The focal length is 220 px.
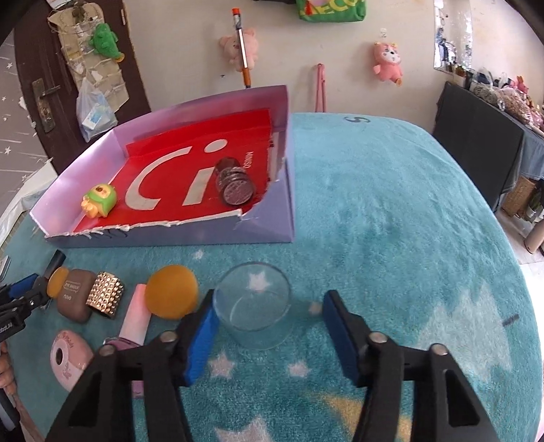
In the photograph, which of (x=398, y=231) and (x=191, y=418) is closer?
(x=191, y=418)

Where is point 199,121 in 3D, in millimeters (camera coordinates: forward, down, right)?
(297, -151, -108)

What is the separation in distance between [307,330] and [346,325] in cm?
3.8

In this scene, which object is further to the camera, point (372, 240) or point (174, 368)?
point (372, 240)

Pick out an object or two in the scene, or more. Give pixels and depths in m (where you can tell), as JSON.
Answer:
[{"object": "clear glass cup", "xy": [253, 305]}, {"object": "box", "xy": [199, 237], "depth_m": 0.152}]

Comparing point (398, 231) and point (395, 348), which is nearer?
point (395, 348)

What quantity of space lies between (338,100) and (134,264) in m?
1.25

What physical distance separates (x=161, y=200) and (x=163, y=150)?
142 millimetres

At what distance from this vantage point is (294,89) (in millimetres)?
1060

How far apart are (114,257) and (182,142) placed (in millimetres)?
211

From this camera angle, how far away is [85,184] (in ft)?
0.81

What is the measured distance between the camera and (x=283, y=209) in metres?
0.13

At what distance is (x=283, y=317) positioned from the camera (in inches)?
3.62

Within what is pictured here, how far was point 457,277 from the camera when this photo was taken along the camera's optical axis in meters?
0.11

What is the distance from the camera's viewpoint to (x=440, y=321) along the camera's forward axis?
3.81 inches

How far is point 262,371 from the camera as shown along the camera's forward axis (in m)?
0.10

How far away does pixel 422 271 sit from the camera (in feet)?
0.41

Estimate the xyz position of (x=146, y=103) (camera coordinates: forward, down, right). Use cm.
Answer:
(111.7, -77.5, -79.7)
